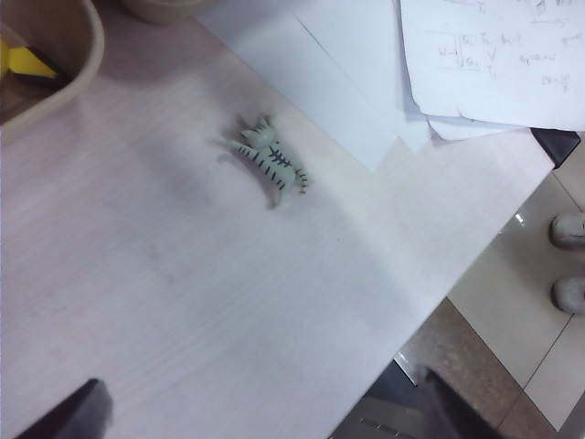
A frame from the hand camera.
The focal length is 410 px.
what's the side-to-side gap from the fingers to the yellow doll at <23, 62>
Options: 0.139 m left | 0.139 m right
0.139 m left
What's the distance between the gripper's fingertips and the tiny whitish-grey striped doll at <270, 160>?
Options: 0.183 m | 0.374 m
0.183 m
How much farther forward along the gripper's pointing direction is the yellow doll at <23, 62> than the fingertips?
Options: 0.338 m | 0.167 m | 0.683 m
0.167 m
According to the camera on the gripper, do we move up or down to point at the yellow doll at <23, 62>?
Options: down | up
up
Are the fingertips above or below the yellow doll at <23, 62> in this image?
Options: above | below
below
